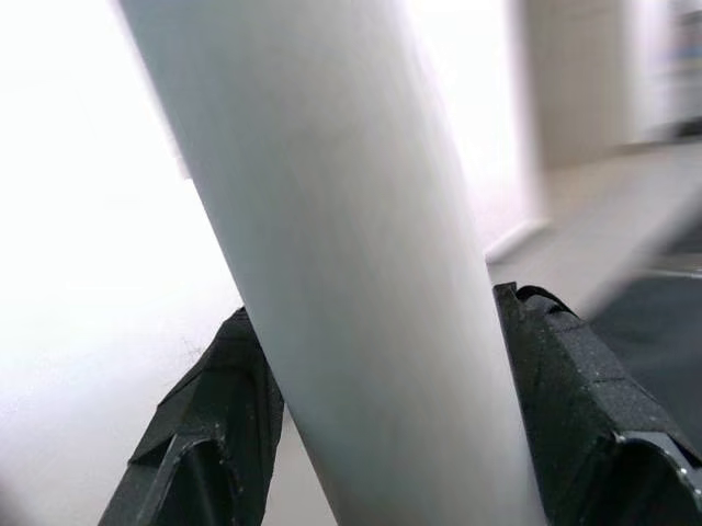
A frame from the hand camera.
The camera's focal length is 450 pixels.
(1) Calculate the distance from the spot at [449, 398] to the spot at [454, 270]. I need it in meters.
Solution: 0.018 m
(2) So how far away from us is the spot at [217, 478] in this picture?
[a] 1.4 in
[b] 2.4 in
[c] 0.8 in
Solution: b
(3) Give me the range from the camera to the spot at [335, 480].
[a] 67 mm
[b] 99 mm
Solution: a
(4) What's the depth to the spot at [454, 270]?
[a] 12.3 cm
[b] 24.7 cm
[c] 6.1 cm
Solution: c
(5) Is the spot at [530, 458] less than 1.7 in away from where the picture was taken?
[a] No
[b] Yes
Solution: a
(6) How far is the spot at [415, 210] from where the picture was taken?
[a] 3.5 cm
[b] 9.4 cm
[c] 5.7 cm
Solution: c
